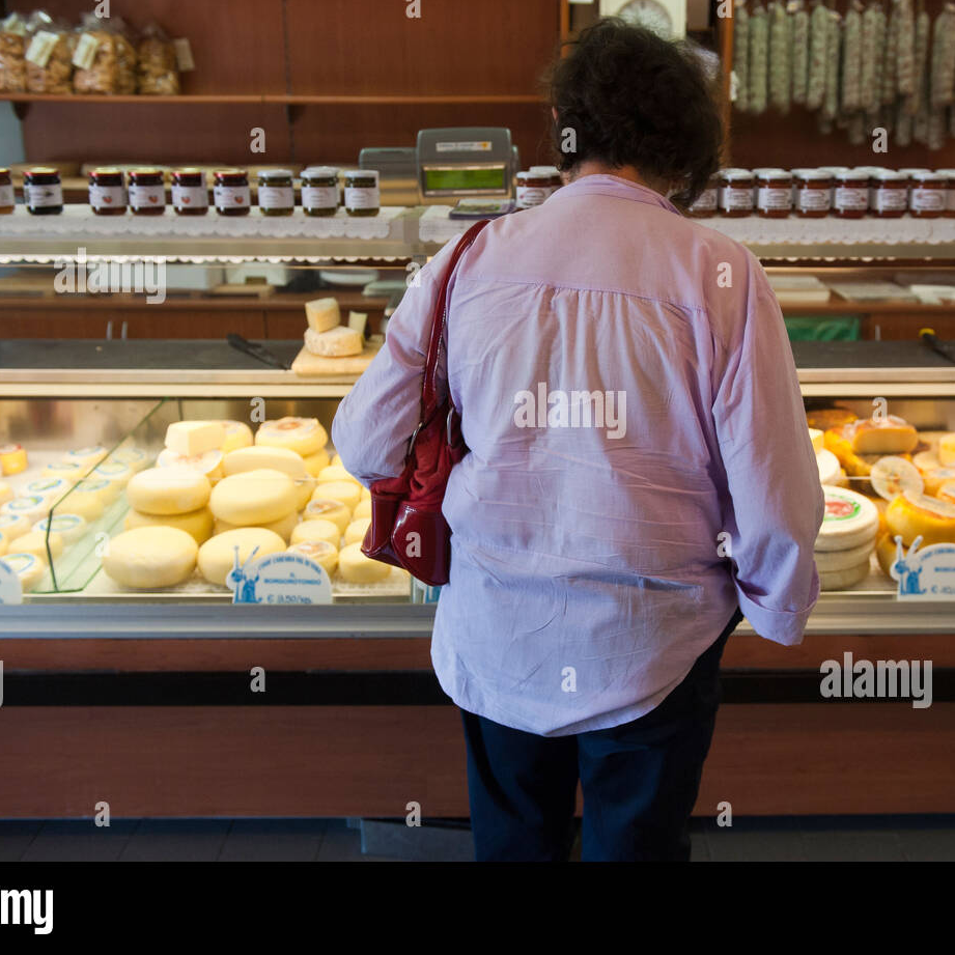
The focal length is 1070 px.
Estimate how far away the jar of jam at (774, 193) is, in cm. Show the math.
Edge pixels: (774, 168), (774, 217)
True size ≈ 11.3 cm
Apparent size = 217 − 168 = 49 px
Depth = focal length × true size ÷ apparent size = 1070 × 11.3 ÷ 49 = 246.8 cm
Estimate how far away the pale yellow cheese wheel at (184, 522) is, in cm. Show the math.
Edge pixels: (124, 529), (214, 525)
True size ≈ 21.8 cm
Apparent size = √((214 − 124)² + (529 − 525)²) = 90 px
Depth = focal length × true size ÷ apparent size = 1070 × 21.8 ÷ 90 = 259.2 cm
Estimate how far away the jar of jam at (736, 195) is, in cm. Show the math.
Edge pixels: (736, 168), (736, 217)
True size ≈ 11.4 cm
Apparent size = 217 − 168 = 49 px
Depth = focal length × true size ÷ apparent size = 1070 × 11.4 ÷ 49 = 248.9 cm
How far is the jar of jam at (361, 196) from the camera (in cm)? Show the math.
Edge pixels: (361, 169), (361, 217)
True size ≈ 10.6 cm
Apparent size = 217 − 169 = 48 px
Depth = focal length × true size ÷ apparent size = 1070 × 10.6 ÷ 48 = 236.3 cm
